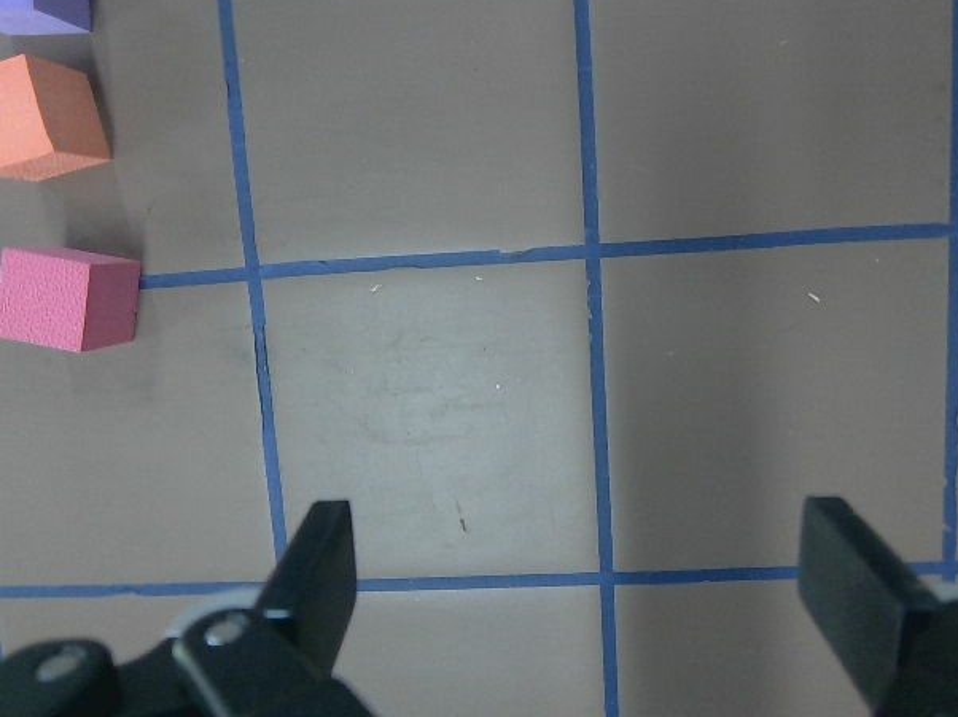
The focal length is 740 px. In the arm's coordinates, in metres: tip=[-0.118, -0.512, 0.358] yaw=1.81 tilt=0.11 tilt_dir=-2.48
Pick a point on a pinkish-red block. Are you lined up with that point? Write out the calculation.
Pinkish-red block: at (69, 299)
Where the gripper would land: (575, 333)
Offset right in the picture ≈ -0.324 m
Offset up in the picture ≈ 0.032 m
Picture right, in the arm's axes = (cos(yaw), sin(yaw)) = (cos(1.81), sin(1.81)) = (-0.237, 0.972)
Picture up, in the arm's axes = (-sin(yaw), cos(yaw)) = (-0.972, -0.237)
Move = offset right * picture right + offset up * picture up = -0.324 * (-0.237, 0.972) + 0.032 * (-0.972, -0.237) = (0.046, -0.323) m
Goal = tip + move = (-0.118, -0.512) + (0.046, -0.323) = (-0.072, -0.835) m
Length of the move = sqrt(0.046^2 + (-0.323)^2) = 0.326 m
Lined up (within 0.02 m)? 0.326 >= 0.02, so no
